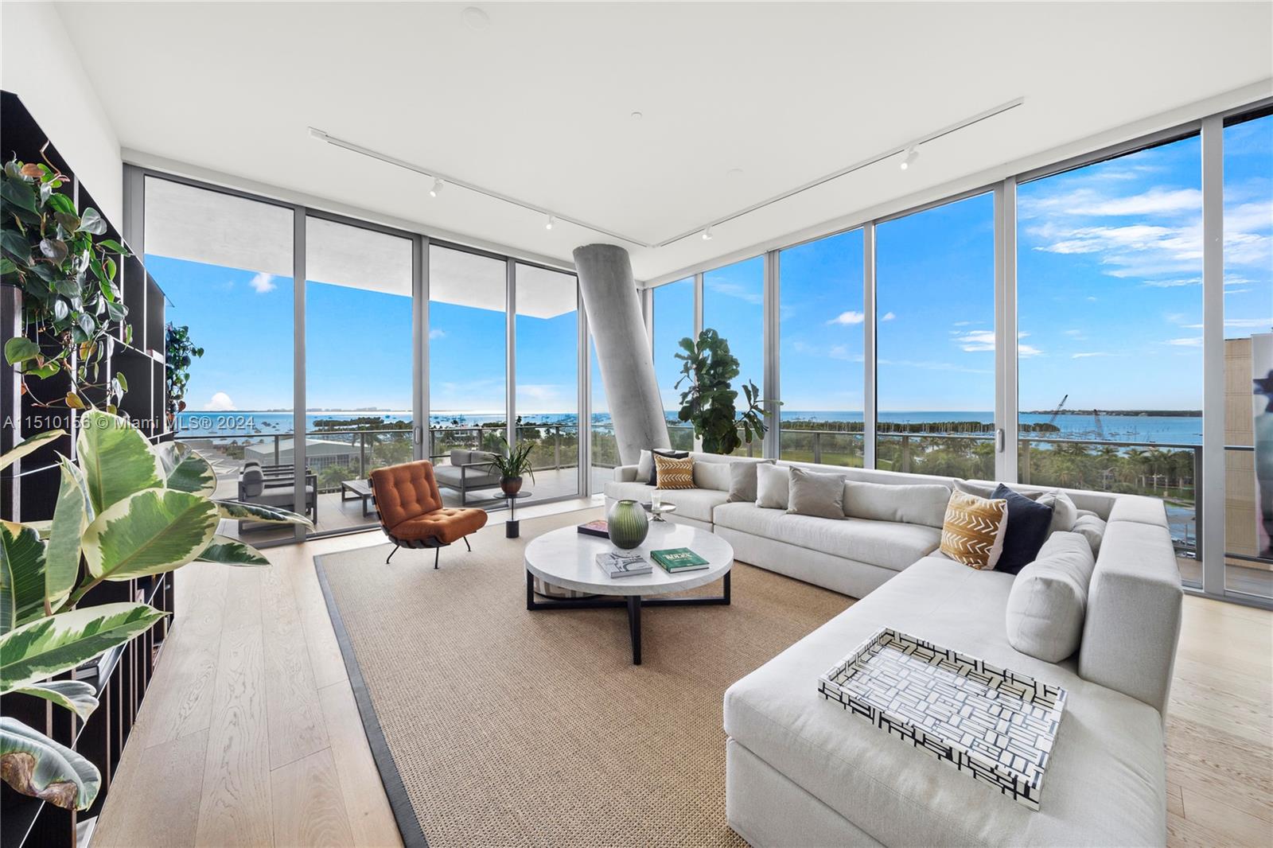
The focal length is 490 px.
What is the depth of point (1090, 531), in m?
2.375
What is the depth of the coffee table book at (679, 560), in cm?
258.0
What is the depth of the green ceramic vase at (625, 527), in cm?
279.7
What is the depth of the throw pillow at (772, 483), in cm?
386.1
